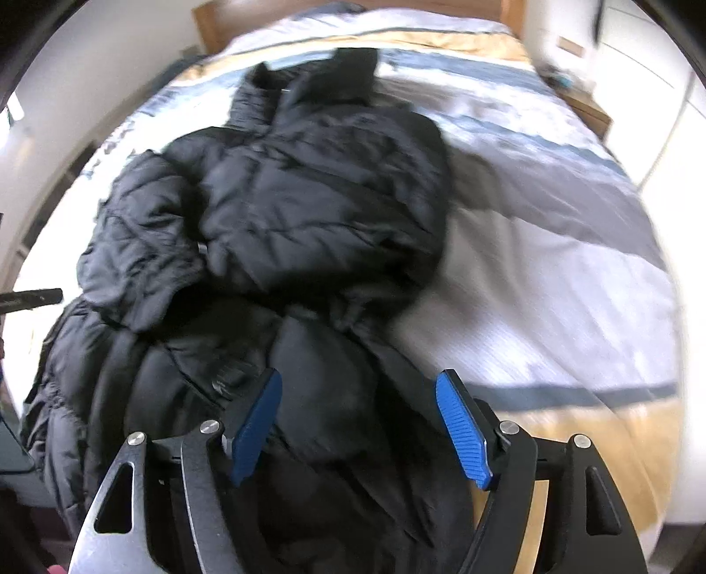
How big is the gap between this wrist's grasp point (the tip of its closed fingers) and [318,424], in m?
0.034

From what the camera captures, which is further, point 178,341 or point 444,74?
point 444,74

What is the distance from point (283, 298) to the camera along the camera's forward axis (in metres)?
0.186

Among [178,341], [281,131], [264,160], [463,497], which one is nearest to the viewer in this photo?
[463,497]

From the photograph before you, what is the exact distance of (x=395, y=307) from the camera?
0.191 m

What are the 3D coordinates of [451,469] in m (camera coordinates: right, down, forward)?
(0.054, 0.100, 0.132)

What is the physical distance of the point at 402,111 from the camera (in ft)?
0.812

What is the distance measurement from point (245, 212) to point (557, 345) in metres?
0.288

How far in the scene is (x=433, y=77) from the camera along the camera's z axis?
1.565 ft

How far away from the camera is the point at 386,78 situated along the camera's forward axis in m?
0.471

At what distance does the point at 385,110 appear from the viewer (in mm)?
244

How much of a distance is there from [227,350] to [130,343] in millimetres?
111

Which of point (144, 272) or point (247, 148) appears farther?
point (247, 148)

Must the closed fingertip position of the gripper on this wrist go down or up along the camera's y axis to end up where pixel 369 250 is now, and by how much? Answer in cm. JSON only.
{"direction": "up", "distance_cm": 6.7}

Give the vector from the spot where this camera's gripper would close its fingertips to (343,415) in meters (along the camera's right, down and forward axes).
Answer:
(-0.009, 0.022, -0.001)

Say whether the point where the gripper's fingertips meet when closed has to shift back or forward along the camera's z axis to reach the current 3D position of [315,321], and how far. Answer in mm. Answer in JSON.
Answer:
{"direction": "forward", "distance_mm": 50}

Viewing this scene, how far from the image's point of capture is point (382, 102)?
39.3cm

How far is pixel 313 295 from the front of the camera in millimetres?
185

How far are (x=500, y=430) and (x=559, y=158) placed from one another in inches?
18.57

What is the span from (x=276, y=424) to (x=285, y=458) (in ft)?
0.119

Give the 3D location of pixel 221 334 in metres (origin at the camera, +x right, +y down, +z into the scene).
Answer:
(-0.093, 0.023, 0.165)

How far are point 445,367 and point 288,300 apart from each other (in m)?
0.128

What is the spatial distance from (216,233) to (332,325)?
11.6 centimetres

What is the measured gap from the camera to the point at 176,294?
170 millimetres

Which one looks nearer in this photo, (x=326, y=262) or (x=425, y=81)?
(x=326, y=262)

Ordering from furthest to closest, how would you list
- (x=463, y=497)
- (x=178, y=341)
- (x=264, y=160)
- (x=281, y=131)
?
(x=281, y=131)
(x=264, y=160)
(x=178, y=341)
(x=463, y=497)

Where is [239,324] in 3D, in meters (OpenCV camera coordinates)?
(-0.083, 0.016, 0.173)
